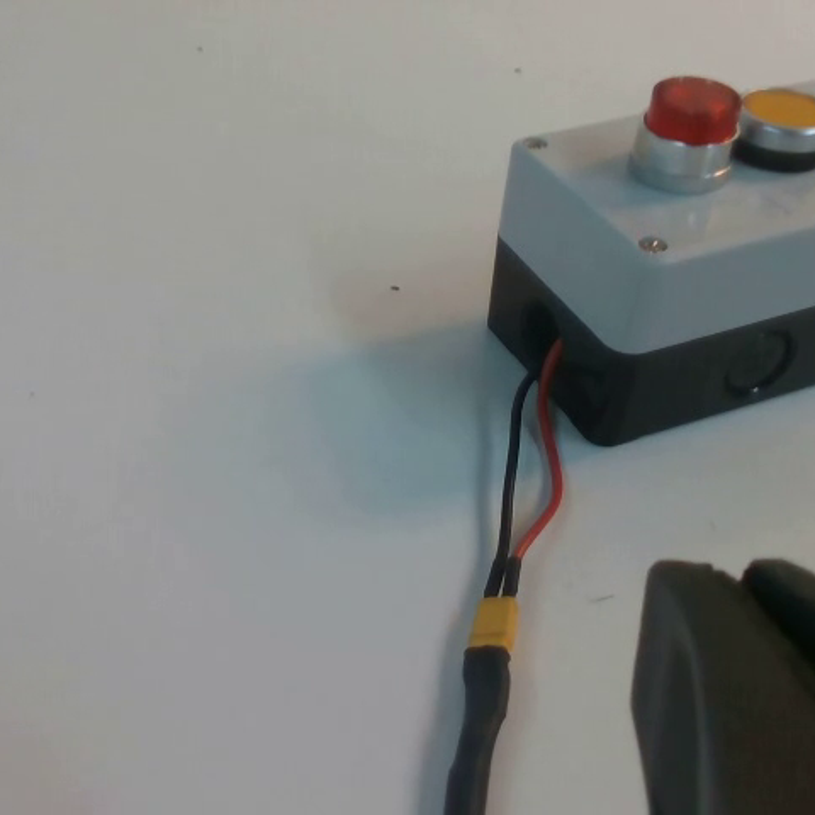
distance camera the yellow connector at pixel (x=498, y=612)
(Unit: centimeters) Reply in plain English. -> The range from the camera to the yellow connector at pixel (x=498, y=612) is 25.8 centimeters.
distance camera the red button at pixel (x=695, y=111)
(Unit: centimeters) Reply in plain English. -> The range from the camera to the red button at pixel (x=695, y=111) is 27.7 centimeters.
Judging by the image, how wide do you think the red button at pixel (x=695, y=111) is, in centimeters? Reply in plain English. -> To grasp the red button at pixel (x=695, y=111), the gripper must open about 2.3 centimeters.
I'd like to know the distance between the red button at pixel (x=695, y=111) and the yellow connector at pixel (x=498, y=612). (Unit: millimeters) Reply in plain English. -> The yellow connector at pixel (x=498, y=612) lies at a distance from the red button at pixel (x=695, y=111) of about 143 millimeters.
